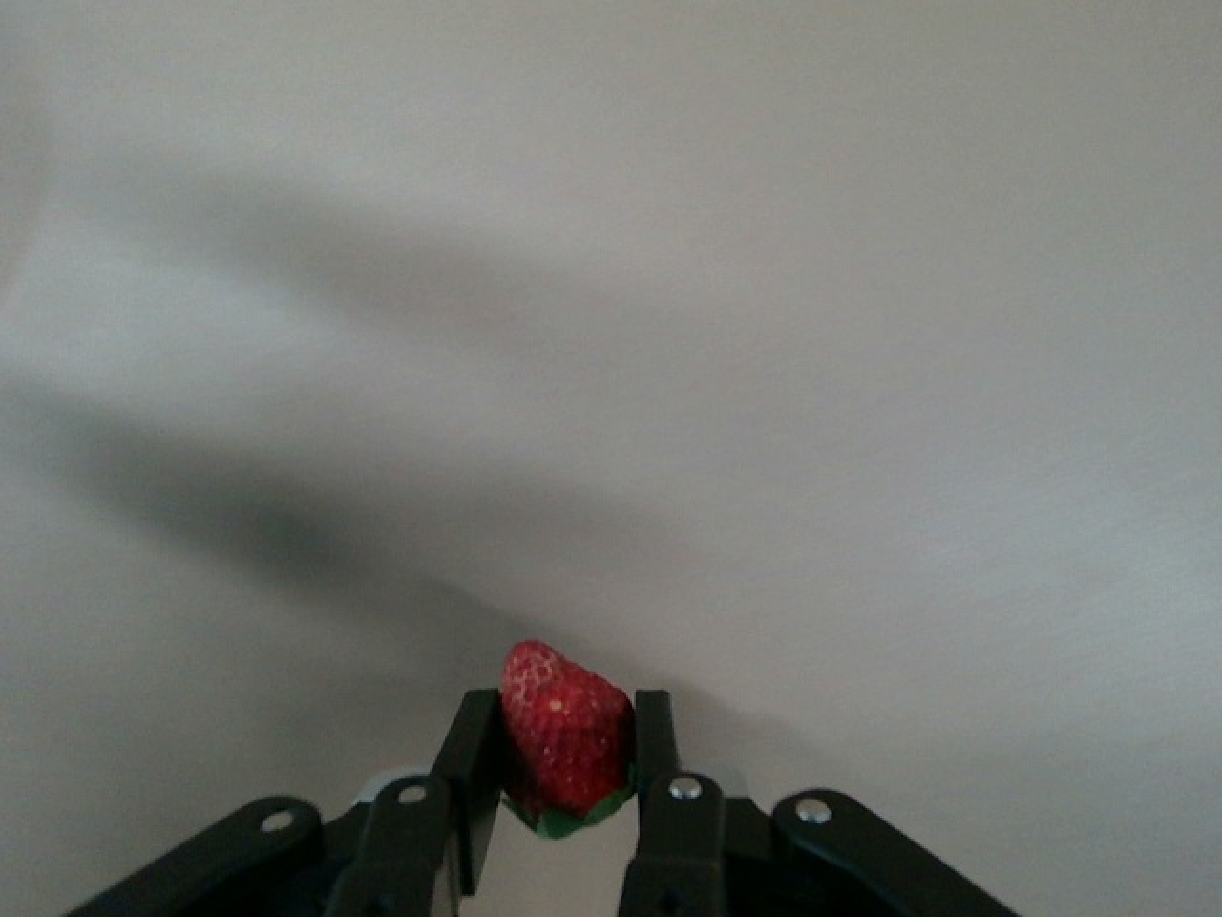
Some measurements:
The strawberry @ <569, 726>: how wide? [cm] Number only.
2.5
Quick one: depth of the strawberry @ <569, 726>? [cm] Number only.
14.2
